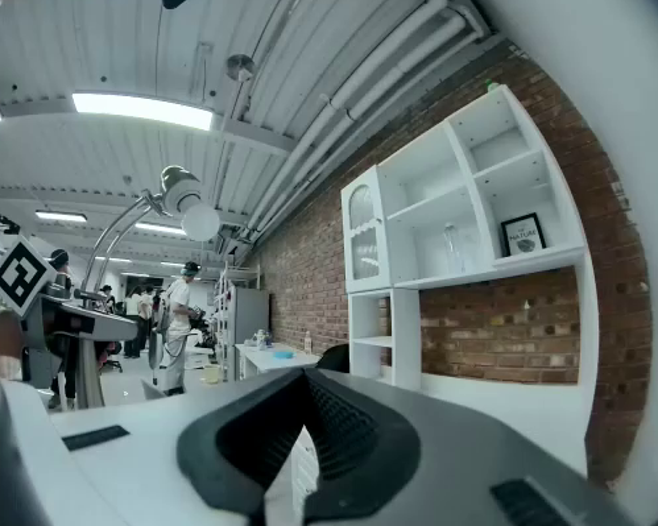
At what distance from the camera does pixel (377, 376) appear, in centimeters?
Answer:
about 105.2 centimeters
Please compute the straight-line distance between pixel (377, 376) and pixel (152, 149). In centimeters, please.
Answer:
about 307.7 centimeters
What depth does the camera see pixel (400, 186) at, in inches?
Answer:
about 43.0 inches
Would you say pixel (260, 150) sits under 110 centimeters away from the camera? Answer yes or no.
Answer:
no
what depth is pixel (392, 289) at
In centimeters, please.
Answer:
about 85.2 centimeters
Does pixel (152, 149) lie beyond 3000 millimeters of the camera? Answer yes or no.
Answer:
no
